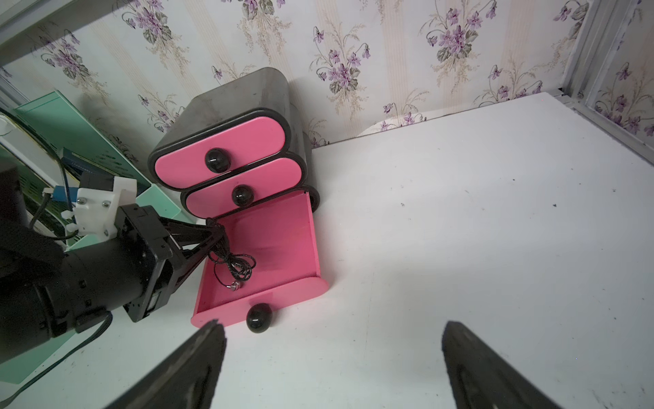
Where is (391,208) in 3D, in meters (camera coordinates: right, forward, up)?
(0.098, 0.360, -0.007)

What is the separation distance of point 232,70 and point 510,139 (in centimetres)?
54.7

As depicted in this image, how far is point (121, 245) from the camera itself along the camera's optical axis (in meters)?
0.222

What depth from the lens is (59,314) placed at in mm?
173

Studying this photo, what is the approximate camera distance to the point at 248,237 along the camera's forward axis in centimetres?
39.4

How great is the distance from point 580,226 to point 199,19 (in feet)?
2.186

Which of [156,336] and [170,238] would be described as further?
[156,336]

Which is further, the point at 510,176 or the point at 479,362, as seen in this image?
the point at 510,176

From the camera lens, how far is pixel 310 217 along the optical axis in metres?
0.343

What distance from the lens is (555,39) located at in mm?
428

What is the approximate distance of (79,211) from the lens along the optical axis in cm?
22.9

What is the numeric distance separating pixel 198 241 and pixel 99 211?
94mm

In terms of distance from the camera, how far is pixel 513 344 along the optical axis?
211 mm

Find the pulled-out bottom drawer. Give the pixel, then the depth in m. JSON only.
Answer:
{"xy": [283, 241], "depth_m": 0.366}

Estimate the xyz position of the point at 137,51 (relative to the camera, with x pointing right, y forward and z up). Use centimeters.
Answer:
(-40.4, 48.1, 29.7)

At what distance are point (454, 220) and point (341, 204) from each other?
0.173m

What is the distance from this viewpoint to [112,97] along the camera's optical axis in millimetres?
548

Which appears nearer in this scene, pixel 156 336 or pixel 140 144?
pixel 156 336
